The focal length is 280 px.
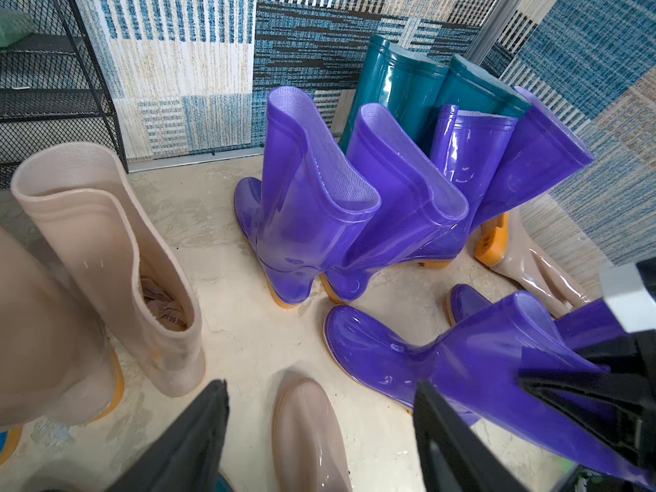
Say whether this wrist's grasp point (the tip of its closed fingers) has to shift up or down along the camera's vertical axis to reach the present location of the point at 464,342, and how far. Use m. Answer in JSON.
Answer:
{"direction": "down", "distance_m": 0.043}

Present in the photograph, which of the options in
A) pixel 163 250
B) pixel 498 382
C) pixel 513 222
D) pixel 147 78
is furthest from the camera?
pixel 513 222

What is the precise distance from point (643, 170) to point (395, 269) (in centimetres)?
48.2

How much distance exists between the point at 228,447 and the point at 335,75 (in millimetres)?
633

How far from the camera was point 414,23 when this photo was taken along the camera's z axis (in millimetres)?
570

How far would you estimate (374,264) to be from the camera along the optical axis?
358 mm

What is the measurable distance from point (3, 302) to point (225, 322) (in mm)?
262

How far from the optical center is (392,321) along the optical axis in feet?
1.601

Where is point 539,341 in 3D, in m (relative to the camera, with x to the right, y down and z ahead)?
(0.173, 0.073, 0.231)

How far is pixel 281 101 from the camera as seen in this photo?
26.4 centimetres

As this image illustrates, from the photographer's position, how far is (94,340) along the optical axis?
0.898 feet

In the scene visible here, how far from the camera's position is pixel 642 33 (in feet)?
1.544

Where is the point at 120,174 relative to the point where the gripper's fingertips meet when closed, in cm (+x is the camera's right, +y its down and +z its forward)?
(-13.6, -9.3, 8.3)

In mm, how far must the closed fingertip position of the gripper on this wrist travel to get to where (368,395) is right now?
365

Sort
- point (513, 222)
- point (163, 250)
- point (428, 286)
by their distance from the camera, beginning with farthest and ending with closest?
point (513, 222)
point (428, 286)
point (163, 250)

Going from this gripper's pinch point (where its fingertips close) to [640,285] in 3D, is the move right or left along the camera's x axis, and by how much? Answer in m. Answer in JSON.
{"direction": "right", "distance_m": 0.195}

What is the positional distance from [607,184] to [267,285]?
69.5 cm

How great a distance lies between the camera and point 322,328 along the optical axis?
448 millimetres

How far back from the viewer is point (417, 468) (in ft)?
1.280

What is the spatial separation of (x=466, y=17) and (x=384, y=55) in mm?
346

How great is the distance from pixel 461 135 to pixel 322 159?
31.5 cm

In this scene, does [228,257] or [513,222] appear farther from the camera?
[513,222]

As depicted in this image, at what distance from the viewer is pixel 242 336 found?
40.8cm

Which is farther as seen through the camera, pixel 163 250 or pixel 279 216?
pixel 279 216

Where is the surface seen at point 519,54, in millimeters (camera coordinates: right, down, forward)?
(437, -409, 626)

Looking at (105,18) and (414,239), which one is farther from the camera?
(105,18)

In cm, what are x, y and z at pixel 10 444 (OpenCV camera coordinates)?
(-33.6, 19.7, 28.8)
